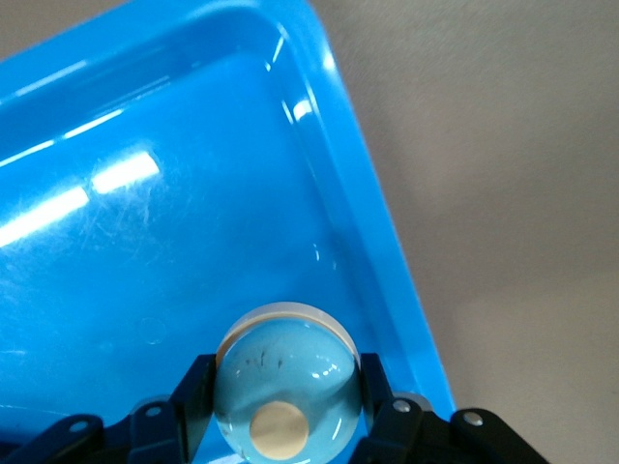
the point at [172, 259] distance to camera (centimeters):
19
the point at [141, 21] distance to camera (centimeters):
14
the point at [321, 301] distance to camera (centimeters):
20
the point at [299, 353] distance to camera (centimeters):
13
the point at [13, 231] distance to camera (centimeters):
19
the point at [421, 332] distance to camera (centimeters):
17
